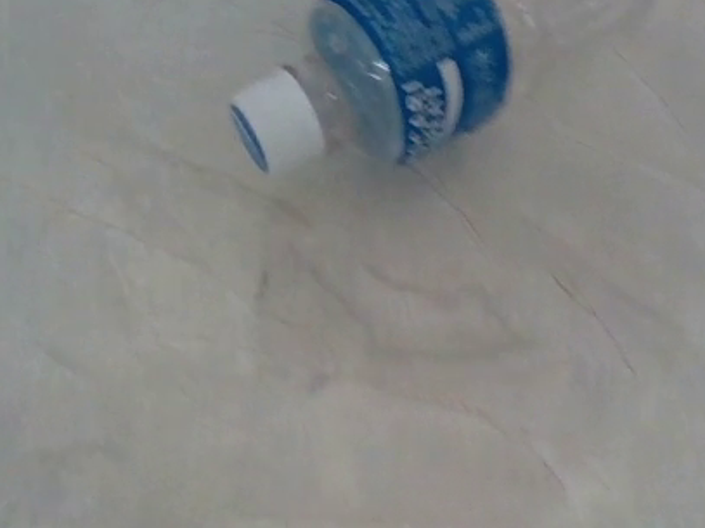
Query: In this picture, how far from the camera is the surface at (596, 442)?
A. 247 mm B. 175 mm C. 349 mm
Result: A. 247 mm
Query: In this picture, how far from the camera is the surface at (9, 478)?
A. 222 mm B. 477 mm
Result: A. 222 mm
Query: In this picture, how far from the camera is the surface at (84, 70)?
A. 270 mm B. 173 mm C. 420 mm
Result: A. 270 mm
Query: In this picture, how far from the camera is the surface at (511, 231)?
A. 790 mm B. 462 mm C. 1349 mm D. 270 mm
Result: D. 270 mm
